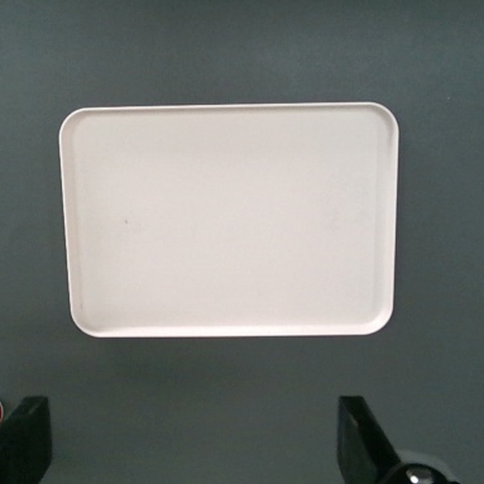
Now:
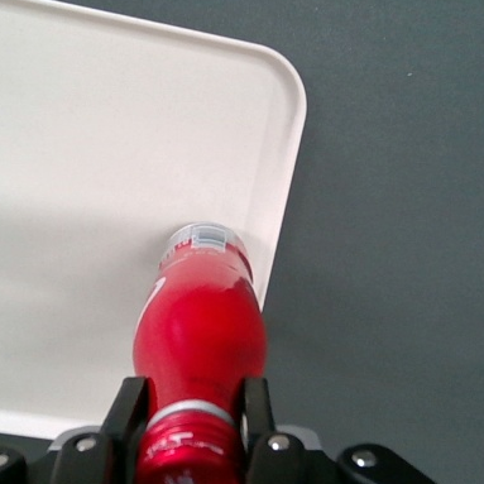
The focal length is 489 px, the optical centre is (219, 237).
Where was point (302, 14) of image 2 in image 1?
[381, 87]
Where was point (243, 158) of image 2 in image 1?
[364, 163]
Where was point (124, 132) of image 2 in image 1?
[303, 162]
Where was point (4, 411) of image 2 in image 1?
[259, 323]
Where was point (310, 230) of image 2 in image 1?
[406, 193]
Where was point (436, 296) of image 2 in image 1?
out of view
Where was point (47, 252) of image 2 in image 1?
[272, 231]
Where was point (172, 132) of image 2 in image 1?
[326, 157]
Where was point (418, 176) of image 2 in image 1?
[459, 153]
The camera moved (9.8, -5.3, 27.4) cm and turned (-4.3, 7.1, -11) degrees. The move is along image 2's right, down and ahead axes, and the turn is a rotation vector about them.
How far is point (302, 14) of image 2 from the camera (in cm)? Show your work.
Same point in image 1: (381, 87)
Lens distortion: small
Corrected for the turn = (381, 87) rotated by (4.3, -7.1, 11) degrees = (348, 80)
Parallax in y = 80 - 14 = 66 px
Pixels from centre = 80 - 237 = -157 px
Depth = (focal length * move down - pixels from centre * move ahead) / parallax = (489 * (-5.3) - (-157) * 27.4) / 66 = (-2591.7 - (-4301.8)) / 66 = 1710.1 / 66 = 25.9 cm
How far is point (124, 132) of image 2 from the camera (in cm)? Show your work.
Same point in image 1: (303, 162)
Lens distortion: small
Corrected for the turn = (303, 162) rotated by (4.3, -7.1, 11) degrees = (259, 137)
Parallax in x = 259 - 124 = 135 px
Pixels from centre = 259 - 219 = 40 px
Depth = (focal length * move right - pixels from centre * move ahead) / parallax = (489 * 9.8 - 40 * 27.4) / 135 = (4792.2 - 1096) / 135 = 3696.2 / 135 = 27.4 cm
